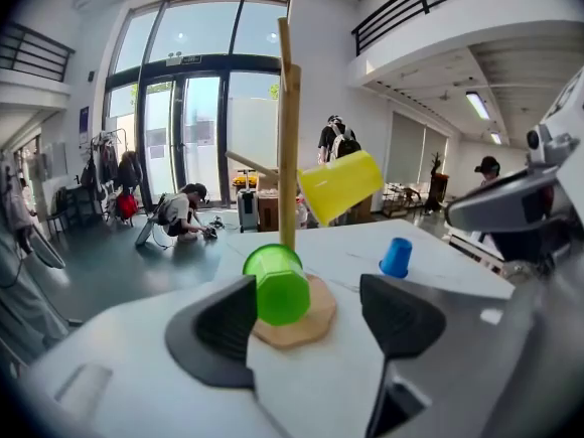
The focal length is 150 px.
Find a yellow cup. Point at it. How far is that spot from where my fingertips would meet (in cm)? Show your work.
Where the fingertips would meet: pixel (318, 270), depth ~ 11.0 cm
Yellow cup: pixel (335, 185), depth ~ 14.8 cm
Forward = object depth - fingertip depth = 14.8 - 11.0 = 3.8 cm
Right of the fingertips ~ 1.9 cm
Down from the fingertips ~ -6.8 cm
Distance = sqrt(forward**2 + right**2 + down**2) = sqrt(3.8**2 + 1.9**2 + (-6.8)**2) = 8.0 cm
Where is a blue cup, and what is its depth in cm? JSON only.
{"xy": [394, 265], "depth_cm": 29.7}
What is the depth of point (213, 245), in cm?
155.8
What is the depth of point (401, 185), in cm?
353.4
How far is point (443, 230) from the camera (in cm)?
273.9
